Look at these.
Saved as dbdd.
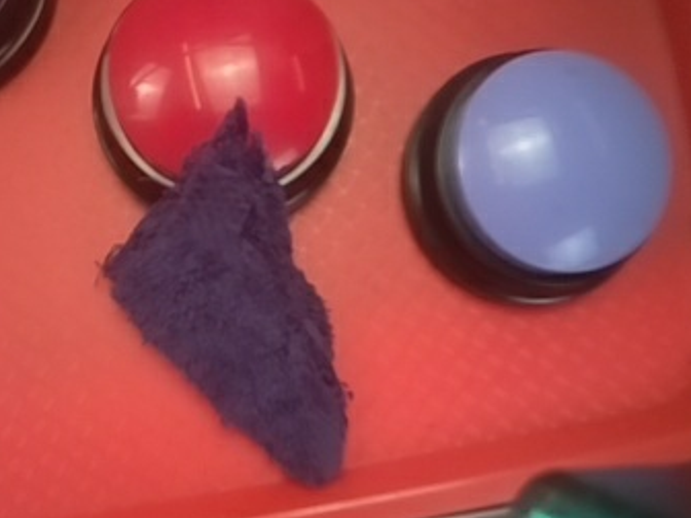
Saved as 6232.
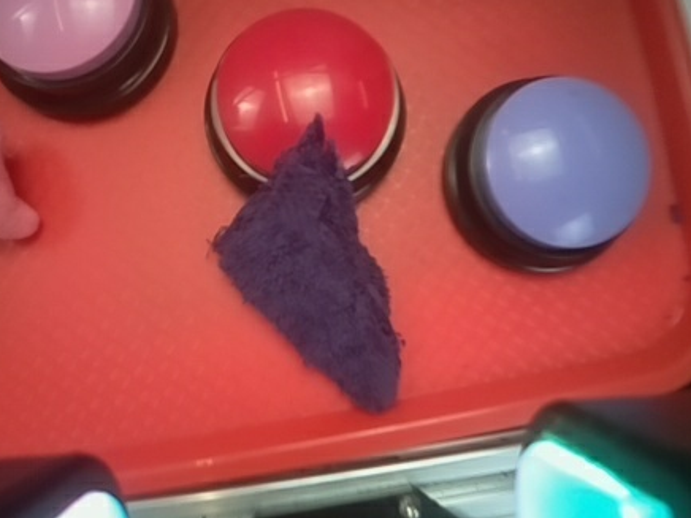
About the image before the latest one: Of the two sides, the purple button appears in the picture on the right.
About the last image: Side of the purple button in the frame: right.
